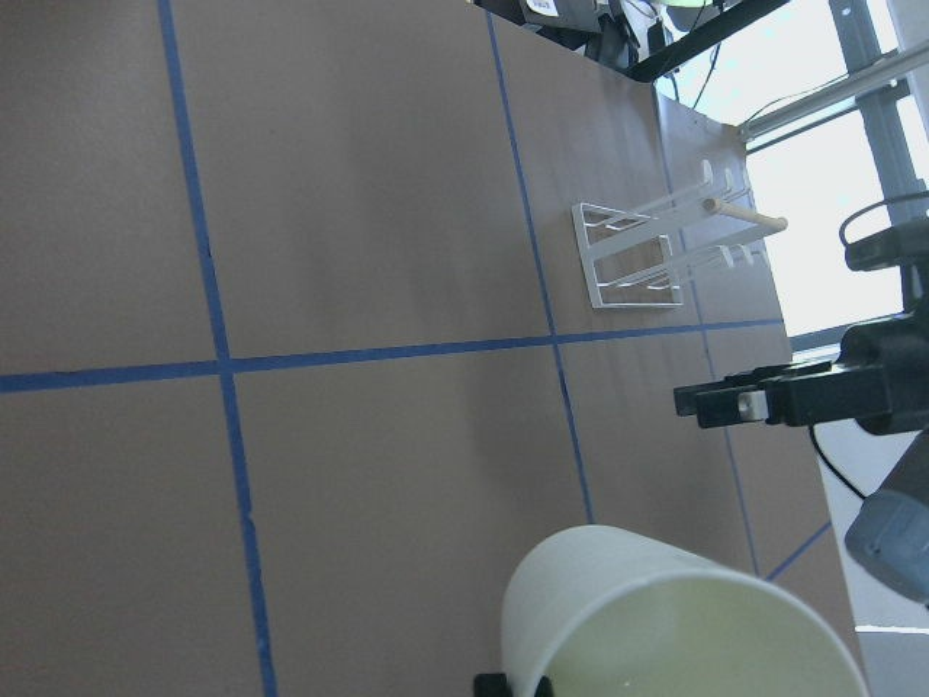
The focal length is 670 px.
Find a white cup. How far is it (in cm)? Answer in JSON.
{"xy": [640, 628], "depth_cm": 24.5}
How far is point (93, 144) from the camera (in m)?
0.430
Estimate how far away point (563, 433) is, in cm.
73.0
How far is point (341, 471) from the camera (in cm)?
51.2
